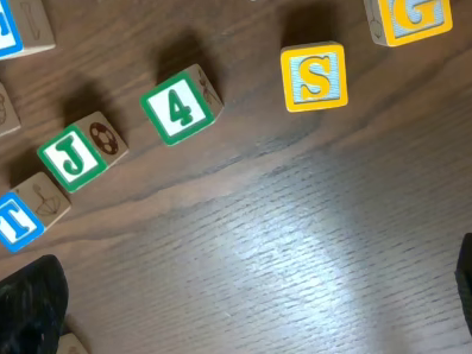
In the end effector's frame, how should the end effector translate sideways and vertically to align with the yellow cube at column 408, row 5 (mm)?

71 millimetres right, 54 millimetres up

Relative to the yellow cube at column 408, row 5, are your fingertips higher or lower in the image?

Lower

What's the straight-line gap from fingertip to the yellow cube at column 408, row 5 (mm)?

About 142 millimetres

